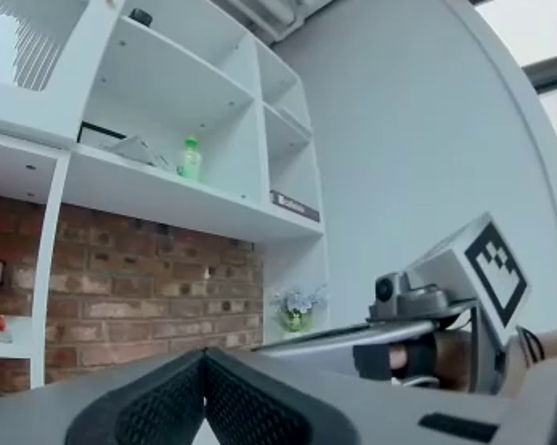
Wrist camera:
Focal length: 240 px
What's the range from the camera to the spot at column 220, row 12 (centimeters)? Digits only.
61.0

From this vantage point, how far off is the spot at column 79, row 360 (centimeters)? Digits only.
37.7

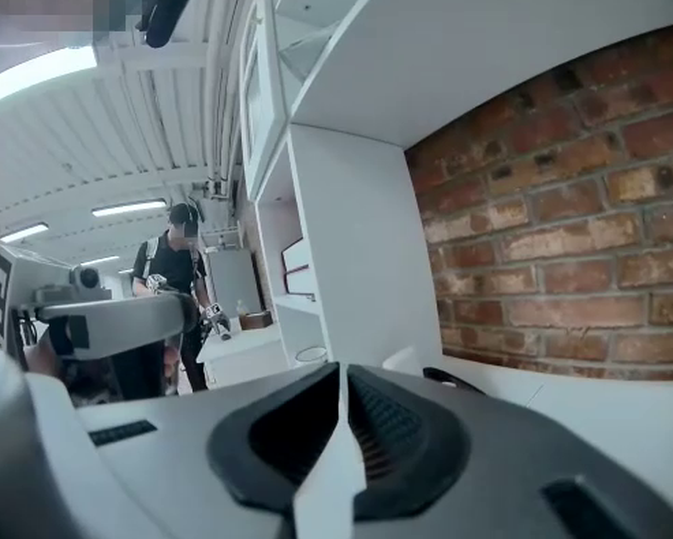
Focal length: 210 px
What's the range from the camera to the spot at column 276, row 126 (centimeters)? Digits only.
24.5

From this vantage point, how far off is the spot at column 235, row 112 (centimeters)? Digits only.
141.4

